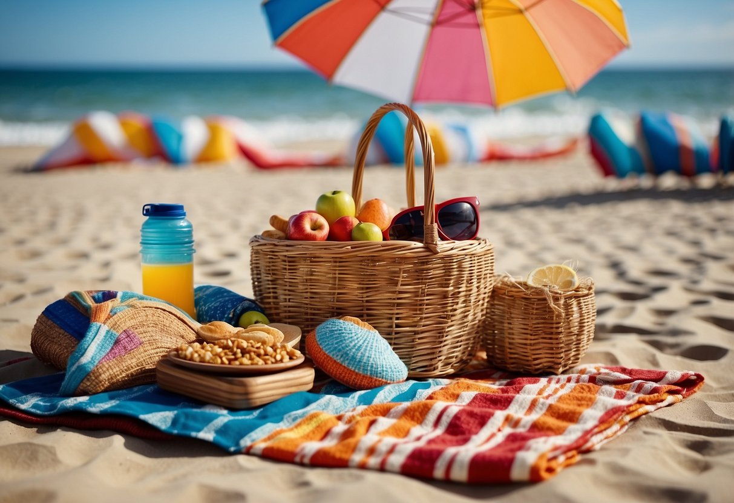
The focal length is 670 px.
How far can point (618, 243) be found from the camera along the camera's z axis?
197 inches

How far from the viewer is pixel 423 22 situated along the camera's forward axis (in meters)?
3.54

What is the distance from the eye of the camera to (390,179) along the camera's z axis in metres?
8.68

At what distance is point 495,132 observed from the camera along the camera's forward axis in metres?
20.9

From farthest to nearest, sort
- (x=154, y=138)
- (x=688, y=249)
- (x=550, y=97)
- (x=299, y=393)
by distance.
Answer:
(x=550, y=97) → (x=154, y=138) → (x=688, y=249) → (x=299, y=393)

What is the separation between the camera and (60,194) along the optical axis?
7148 mm

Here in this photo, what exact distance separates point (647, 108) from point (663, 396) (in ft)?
98.9

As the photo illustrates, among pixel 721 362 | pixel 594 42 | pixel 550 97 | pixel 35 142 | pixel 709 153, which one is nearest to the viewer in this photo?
pixel 721 362

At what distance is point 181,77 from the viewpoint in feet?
150

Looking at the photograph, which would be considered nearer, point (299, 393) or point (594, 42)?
point (299, 393)

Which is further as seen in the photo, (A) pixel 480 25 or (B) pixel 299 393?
(A) pixel 480 25

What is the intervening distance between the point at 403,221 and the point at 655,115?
581 centimetres

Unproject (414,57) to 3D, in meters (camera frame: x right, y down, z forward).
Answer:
(0.26, -1.06, 3.65)

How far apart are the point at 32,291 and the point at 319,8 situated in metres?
2.07

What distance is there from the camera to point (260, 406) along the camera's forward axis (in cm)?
216

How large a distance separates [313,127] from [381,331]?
19.6m

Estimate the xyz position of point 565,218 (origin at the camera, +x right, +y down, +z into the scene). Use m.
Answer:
(1.81, -0.30, 6.07)

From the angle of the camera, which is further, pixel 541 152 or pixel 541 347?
pixel 541 152

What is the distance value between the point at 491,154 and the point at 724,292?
24.7 ft

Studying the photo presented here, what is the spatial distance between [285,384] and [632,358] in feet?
5.07

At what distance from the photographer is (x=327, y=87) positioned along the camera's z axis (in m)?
37.4

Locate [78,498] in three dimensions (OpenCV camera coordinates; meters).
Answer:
(-0.69, 0.59, 1.60)

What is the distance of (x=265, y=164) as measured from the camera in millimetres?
9992
